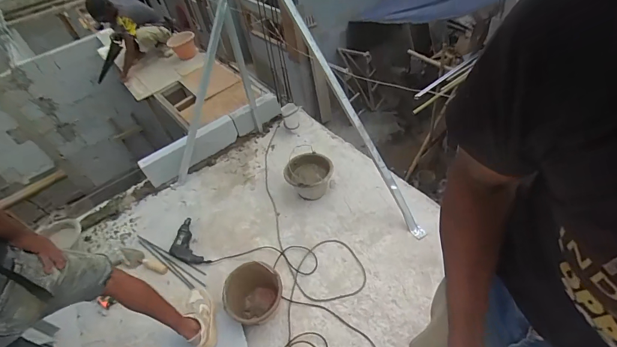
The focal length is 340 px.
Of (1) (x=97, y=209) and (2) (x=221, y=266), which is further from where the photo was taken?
(1) (x=97, y=209)

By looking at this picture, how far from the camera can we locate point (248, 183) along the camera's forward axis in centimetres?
190.5

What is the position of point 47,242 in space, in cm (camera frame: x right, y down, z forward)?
(-65.7, 17.5, 85.9)

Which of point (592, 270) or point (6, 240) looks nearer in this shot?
point (592, 270)

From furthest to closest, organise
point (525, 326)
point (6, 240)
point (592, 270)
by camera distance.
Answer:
point (6, 240)
point (525, 326)
point (592, 270)

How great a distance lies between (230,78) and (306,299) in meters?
1.828

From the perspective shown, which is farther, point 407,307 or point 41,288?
point 407,307

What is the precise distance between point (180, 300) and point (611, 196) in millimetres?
1537

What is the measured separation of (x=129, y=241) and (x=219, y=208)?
48.7cm

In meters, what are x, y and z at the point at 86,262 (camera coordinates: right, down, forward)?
(-0.629, 0.251, 0.967)

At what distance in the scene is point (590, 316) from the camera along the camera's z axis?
0.966 feet

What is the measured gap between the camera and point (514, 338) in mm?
510

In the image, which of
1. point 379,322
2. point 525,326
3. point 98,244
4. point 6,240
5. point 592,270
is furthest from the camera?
point 98,244

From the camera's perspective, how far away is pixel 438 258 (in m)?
1.479

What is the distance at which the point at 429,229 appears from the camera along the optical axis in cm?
156.4

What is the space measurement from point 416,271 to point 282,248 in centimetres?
60.7

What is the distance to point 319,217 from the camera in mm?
1723

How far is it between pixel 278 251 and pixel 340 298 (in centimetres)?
35.8

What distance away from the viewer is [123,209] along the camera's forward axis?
1879 mm

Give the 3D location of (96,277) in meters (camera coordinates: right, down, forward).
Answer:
(-0.609, 0.299, 0.980)

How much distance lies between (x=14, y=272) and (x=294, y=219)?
1.160m

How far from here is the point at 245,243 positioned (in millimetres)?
1640

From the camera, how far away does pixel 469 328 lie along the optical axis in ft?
1.400
